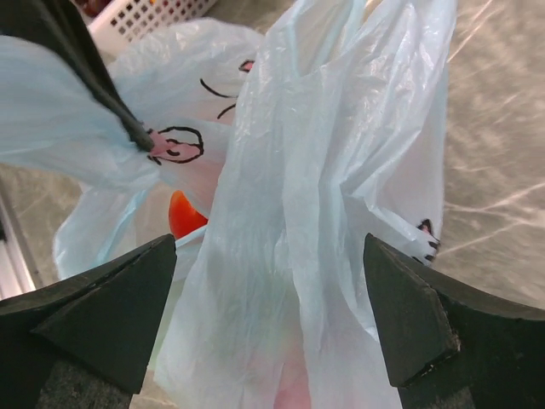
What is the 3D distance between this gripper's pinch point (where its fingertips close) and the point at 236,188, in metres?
0.031

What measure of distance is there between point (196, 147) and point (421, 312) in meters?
0.145

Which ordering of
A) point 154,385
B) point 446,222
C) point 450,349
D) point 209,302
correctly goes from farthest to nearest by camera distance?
point 154,385
point 446,222
point 209,302
point 450,349

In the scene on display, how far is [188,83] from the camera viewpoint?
0.666ft

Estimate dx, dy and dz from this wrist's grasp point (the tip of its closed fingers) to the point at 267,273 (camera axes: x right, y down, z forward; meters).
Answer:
(0.000, 0.016, 0.015)

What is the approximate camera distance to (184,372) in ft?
0.608

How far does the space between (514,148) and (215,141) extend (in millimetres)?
247

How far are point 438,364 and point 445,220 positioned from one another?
22.5 centimetres

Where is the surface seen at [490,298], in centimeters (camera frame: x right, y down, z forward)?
(5.2, 2.4, 8.2)

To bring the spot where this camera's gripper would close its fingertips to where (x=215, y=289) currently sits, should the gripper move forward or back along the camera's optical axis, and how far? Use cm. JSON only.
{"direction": "forward", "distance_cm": 2.1}

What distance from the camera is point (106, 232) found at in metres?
0.167

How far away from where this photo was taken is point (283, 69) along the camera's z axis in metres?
0.155

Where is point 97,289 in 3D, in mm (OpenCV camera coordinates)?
(-48, 23, 88)

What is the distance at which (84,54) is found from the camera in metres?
0.158

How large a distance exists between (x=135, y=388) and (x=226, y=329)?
6.6cm

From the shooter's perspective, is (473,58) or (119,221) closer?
(119,221)

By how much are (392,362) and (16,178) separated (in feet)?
1.685

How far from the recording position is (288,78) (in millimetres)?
155

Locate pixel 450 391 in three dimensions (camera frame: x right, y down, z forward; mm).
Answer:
(39, 43, 75)

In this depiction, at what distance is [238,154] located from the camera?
156 mm

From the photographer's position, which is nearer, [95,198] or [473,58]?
[95,198]

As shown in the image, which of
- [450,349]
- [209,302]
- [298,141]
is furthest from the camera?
[209,302]

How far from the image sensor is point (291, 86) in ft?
0.504

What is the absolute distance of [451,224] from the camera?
0.276 meters

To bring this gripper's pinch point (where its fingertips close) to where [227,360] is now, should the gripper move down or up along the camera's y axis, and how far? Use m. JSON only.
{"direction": "down", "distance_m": 0.065}

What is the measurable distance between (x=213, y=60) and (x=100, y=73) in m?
0.070

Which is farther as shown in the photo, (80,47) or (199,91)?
(199,91)
